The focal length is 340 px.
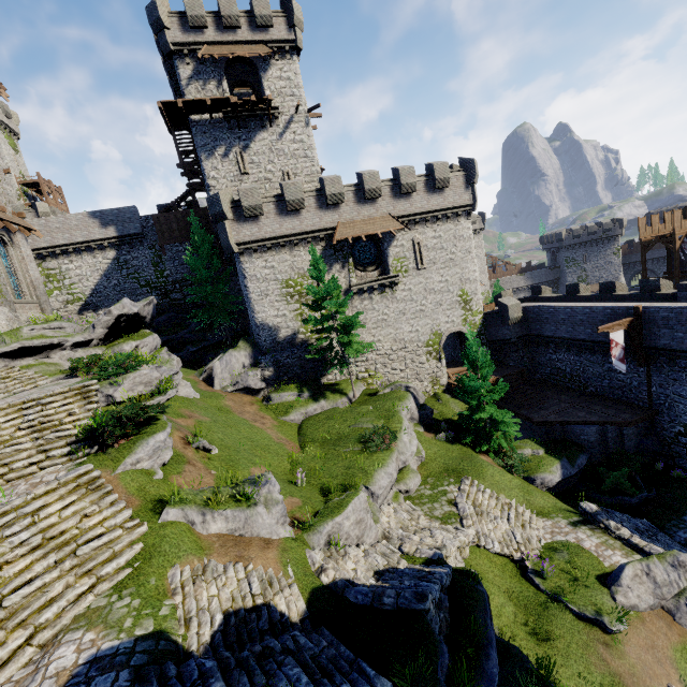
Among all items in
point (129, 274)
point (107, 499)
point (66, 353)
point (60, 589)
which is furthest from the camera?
point (129, 274)

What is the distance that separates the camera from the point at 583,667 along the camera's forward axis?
36.6 feet

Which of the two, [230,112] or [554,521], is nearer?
[554,521]

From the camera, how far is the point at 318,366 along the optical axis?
26.3m

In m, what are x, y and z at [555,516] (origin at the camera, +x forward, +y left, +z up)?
(17.20, -10.62, -8.68)

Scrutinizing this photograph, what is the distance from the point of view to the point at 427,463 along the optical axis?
19.9 m

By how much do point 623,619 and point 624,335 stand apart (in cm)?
1739

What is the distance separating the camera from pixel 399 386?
24297 mm

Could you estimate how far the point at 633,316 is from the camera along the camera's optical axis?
71.4 feet

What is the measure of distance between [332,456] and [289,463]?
7.23ft

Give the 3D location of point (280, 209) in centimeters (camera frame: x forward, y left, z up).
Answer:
(2448, 448, 953)

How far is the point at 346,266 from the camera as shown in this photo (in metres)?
26.7

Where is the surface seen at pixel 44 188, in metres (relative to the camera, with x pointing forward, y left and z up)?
(50.06, 43.57, 22.61)

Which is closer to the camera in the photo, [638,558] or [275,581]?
[275,581]

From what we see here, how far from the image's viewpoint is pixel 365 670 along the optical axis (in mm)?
6734

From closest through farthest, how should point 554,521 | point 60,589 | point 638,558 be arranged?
point 60,589 → point 638,558 → point 554,521

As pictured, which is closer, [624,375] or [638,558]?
[638,558]

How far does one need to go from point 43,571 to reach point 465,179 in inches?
1274

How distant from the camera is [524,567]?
1432cm

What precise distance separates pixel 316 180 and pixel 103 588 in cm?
3058

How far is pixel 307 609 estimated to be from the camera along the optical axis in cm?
838

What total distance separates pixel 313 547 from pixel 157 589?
187 inches

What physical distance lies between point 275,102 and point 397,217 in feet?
47.8
